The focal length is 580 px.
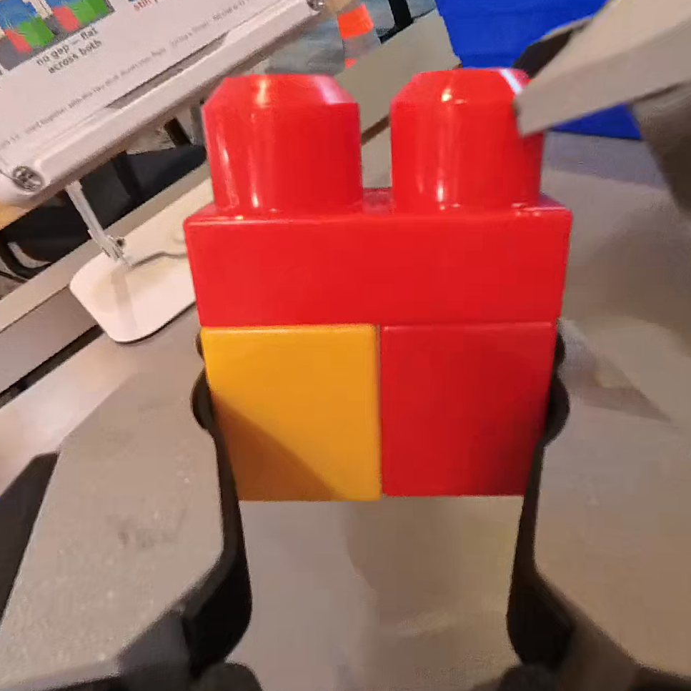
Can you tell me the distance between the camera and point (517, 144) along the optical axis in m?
0.091

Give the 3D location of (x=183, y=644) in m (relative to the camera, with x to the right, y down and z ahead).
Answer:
(-0.019, 0.035, 0.067)

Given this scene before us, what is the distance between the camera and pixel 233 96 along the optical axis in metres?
0.093

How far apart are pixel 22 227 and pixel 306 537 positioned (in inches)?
66.57

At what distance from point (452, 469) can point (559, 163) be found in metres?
0.294

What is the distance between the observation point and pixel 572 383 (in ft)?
0.333

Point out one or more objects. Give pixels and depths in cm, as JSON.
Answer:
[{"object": "yellow block", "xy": [294, 413], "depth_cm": 10.8}]

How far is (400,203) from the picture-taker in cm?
9.8

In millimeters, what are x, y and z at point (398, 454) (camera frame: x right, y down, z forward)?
(11, 22, 111)

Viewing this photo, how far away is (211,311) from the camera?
0.334 feet

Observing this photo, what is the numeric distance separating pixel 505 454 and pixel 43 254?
5.796ft

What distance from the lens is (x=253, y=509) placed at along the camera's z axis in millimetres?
252

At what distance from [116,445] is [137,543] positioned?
0.021 metres

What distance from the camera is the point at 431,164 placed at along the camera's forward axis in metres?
0.093

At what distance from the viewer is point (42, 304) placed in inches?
19.49
